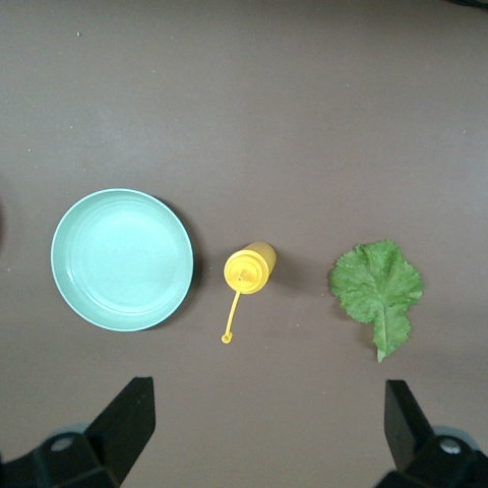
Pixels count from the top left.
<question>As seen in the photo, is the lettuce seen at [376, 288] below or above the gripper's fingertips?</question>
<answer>above</answer>
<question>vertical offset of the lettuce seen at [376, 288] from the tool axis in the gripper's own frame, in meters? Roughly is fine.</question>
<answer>down: 0.04m</answer>
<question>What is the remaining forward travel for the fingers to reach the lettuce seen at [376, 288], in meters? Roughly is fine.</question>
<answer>about 0.38m</answer>
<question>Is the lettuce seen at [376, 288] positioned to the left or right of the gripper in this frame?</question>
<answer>right</answer>
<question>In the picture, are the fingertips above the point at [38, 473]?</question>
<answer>yes</answer>
